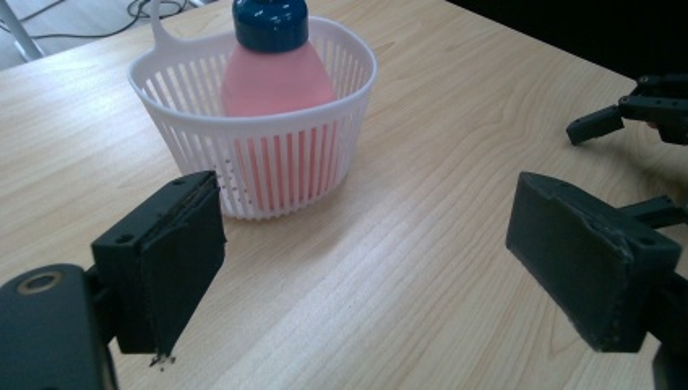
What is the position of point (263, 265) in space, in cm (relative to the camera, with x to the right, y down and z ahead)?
(-5.3, 4.6, 23.1)

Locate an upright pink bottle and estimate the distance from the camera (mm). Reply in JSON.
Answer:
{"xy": [275, 77], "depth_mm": 181}

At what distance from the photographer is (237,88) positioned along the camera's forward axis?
0.617 feet

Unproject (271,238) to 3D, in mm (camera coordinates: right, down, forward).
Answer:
(-50, 29, 243)

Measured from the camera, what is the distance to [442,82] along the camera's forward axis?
1.219 feet

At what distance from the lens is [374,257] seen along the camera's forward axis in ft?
0.79

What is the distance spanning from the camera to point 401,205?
0.879 ft

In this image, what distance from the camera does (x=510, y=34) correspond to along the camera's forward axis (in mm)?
446

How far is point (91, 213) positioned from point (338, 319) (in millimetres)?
188

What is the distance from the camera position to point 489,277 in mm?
235

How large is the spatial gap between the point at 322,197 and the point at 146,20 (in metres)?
1.83

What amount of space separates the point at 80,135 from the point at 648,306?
14.35 inches

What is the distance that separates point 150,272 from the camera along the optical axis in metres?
0.07

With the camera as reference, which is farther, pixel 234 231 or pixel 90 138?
pixel 90 138

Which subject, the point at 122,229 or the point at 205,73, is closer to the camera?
the point at 122,229

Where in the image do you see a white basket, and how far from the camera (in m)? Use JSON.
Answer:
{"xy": [268, 166], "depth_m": 0.203}

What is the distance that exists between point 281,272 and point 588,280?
0.602 feet

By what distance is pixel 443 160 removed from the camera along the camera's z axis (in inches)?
11.84

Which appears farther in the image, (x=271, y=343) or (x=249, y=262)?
(x=249, y=262)
